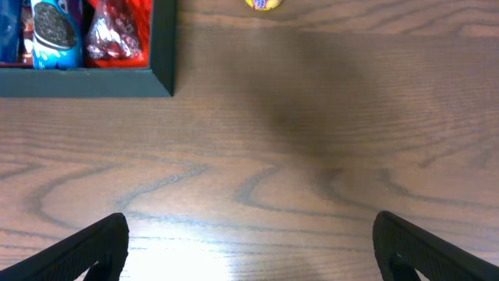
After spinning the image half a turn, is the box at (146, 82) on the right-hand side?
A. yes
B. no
A
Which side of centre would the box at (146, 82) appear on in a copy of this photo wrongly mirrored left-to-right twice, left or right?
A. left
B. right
A
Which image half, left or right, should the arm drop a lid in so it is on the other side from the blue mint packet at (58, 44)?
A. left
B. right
B
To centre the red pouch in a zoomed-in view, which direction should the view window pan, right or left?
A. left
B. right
A
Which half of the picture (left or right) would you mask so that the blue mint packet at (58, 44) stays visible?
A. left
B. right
B
